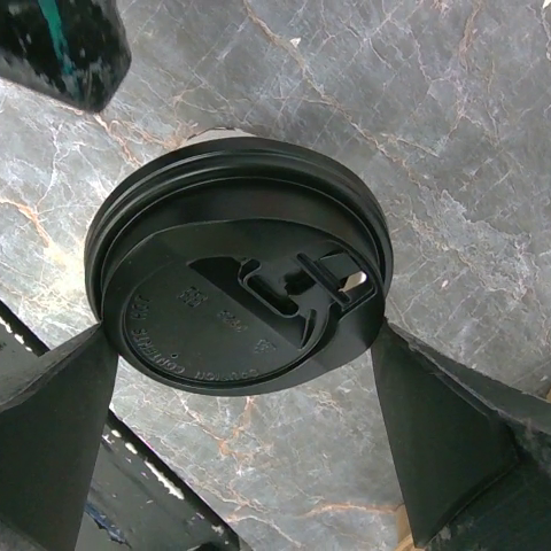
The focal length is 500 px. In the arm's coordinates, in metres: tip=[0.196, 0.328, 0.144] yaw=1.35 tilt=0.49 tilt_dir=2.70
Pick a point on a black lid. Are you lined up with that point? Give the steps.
Black lid: at (241, 299)
Where the gripper would land: (243, 332)
Gap right in the picture ~ -0.001 m
Gap up in the picture ~ 0.018 m
Picture right, in the arm's axes = (cos(yaw), sin(yaw)) = (cos(1.35), sin(1.35)) = (0.219, 0.976)
Picture up, in the arm's axes = (-sin(yaw), cos(yaw)) = (-0.976, 0.219)
Move = gap right * picture right + gap up * picture up = -0.001 * (0.219, 0.976) + 0.018 * (-0.976, 0.219) = (-0.018, 0.003) m
Goal = tip + move = (0.196, 0.328) + (-0.018, 0.003) = (0.178, 0.331) m
Length of the move = sqrt((-0.018)**2 + 0.003**2) = 0.018 m
Lined up (within 0.02 m)? 0.018 < 0.02, so yes
